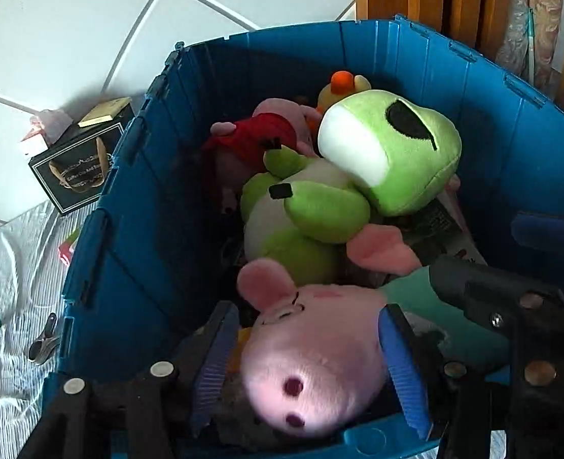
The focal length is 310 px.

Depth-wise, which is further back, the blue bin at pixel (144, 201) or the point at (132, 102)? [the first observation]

Looks like the point at (132, 102).

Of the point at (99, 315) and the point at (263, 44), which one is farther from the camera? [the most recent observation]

That would be the point at (263, 44).

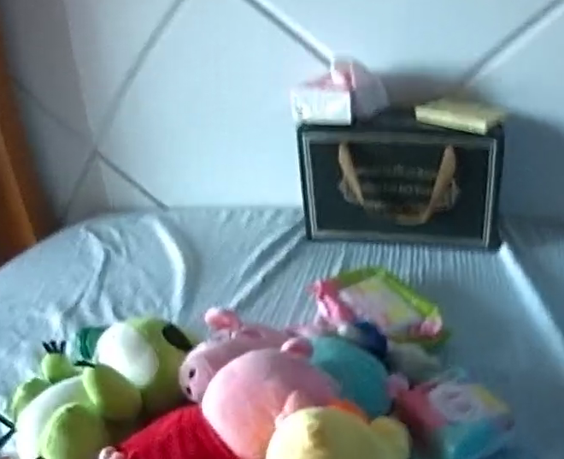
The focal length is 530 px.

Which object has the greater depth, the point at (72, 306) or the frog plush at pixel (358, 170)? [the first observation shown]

the frog plush at pixel (358, 170)

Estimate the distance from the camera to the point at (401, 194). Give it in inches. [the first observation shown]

About 7.9 inches.

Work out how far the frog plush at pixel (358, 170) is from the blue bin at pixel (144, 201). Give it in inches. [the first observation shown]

approx 6.2 inches

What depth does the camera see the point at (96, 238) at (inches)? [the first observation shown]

Its depth is about 6.1 inches.

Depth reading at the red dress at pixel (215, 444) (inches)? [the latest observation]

That's 13.5 inches.

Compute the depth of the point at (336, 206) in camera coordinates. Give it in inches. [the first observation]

7.7 inches or so.

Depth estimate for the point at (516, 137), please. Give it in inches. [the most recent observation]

That's 29.0 inches.

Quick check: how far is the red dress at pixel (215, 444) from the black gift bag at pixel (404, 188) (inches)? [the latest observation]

My estimate is 17.7 inches.

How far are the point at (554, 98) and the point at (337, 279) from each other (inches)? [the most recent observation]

About 17.1 inches apart.

